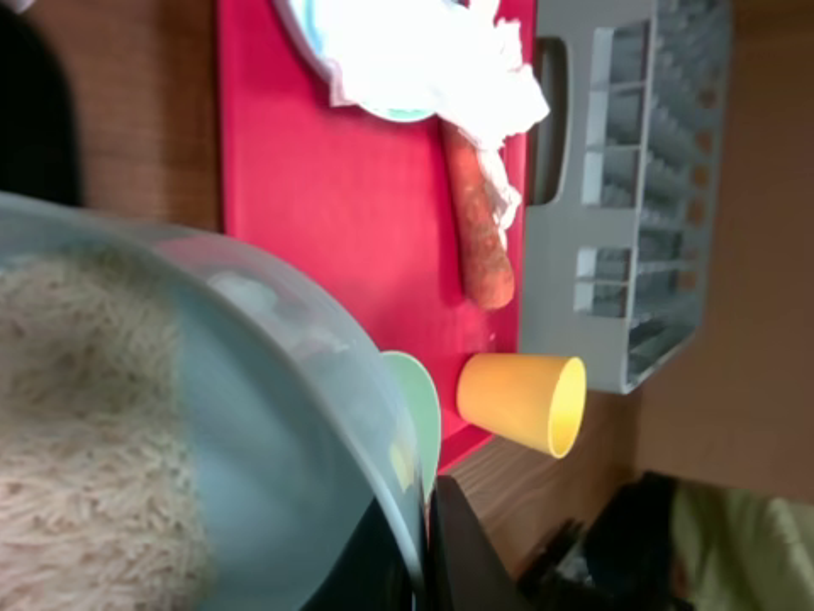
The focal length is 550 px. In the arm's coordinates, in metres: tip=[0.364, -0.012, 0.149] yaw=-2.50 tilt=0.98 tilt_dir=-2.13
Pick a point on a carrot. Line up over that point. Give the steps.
Carrot: at (485, 263)
Where the gripper would land: (336, 472)
Gap right in the picture ≈ 0.273 m
Gap up in the picture ≈ 0.021 m
Picture right, in the arm's axes = (cos(yaw), sin(yaw)) = (cos(-2.50), sin(-2.50)) = (-0.801, -0.598)
Picture up, in the arm's axes = (-sin(yaw), cos(yaw)) = (0.598, -0.801)
Move = gap right × picture right + gap up × picture up = 0.273 × (-0.801, -0.598) + 0.021 × (0.598, -0.801) = (-0.206, -0.180) m
Goal = tip + move = (0.364, -0.012) + (-0.206, -0.180) = (0.158, -0.192) m
Length of the move = √((-0.206)² + (-0.180)²) = 0.274 m
Lined up before moving (within 0.02 m)? 0.274 ≥ 0.02, so no
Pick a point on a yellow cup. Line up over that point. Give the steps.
Yellow cup: at (519, 389)
Where the gripper would land: (336, 472)
Gap right in the picture ≈ 0.272 m
Gap up in the picture ≈ -0.066 m (as if seen from straight overhead; perspective puts the point's pixel above the landing spot)
Picture right, in the arm's axes = (cos(yaw), sin(yaw)) = (cos(-2.50), sin(-2.50)) = (-0.801, -0.598)
Picture up, in the arm's axes = (-sin(yaw), cos(yaw)) = (0.598, -0.801)
Move = gap right × picture right + gap up × picture up = 0.272 × (-0.801, -0.598) + (-0.066) × (0.598, -0.801) = (-0.257, -0.110) m
Goal = tip + move = (0.364, -0.012) + (-0.257, -0.110) = (0.107, -0.122) m
Length of the move = √((-0.257)² + (-0.110)²) = 0.280 m
Lined up before moving (within 0.02 m)? 0.280 ≥ 0.02, so no
